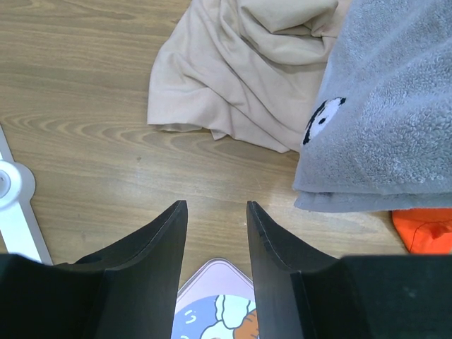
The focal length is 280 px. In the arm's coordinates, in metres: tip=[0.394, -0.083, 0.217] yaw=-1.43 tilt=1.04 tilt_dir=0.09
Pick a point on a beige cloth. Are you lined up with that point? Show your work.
Beige cloth: pixel (239, 67)
Where the gripper would land, going straight down: (209, 214)
Error right in the picture ~ 0.034 m
Error up in the picture ~ 0.179 m
Picture right, in the arm's axes = (cos(yaw), sin(yaw)) = (cos(-1.43), sin(-1.43)) = (0.140, -0.990)
Picture up, in the arm's axes = (-sin(yaw), cos(yaw)) = (0.990, 0.140)
Move = error right * picture right + error up * picture up = 0.034 * (0.140, -0.990) + 0.179 * (0.990, 0.140) = (0.182, -0.009) m
Target = tip + move = (0.394, -0.083) + (0.182, -0.009) = (0.576, -0.092) m
Length of the move = sqrt(0.182**2 + (-0.009)**2) = 0.182 m
Lined up (within 0.02 m)? 0.182 >= 0.02, so no
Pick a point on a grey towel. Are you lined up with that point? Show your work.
Grey towel: pixel (377, 145)
Where the gripper would land, going straight down: (209, 214)
Error right in the picture ~ 0.068 m
Error up in the picture ~ 0.026 m
Picture right, in the arm's axes = (cos(yaw), sin(yaw)) = (cos(-1.43), sin(-1.43)) = (0.140, -0.990)
Picture up, in the arm's axes = (-sin(yaw), cos(yaw)) = (0.990, 0.140)
Move = error right * picture right + error up * picture up = 0.068 * (0.140, -0.990) + 0.026 * (0.990, 0.140) = (0.035, -0.064) m
Target = tip + move = (0.394, -0.083) + (0.035, -0.064) = (0.429, -0.147) m
Length of the move = sqrt(0.035**2 + (-0.064)**2) = 0.073 m
Lined up (within 0.02 m)? 0.073 >= 0.02, so no
